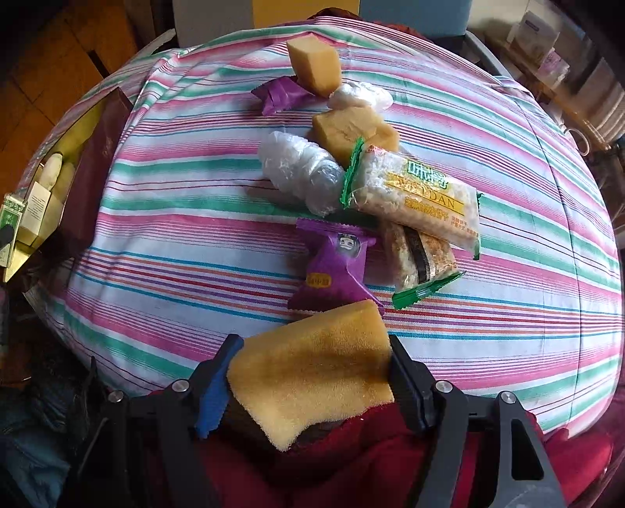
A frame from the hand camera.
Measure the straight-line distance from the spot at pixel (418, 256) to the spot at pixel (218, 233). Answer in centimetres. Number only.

14.6

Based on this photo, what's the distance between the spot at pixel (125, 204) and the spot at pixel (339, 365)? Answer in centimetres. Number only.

24.7

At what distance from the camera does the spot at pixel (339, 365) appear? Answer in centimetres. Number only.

9.7

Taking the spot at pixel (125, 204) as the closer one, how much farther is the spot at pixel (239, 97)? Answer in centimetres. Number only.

3.5

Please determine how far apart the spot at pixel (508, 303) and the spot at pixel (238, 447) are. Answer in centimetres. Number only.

23.7

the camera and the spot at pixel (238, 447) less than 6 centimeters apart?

No.

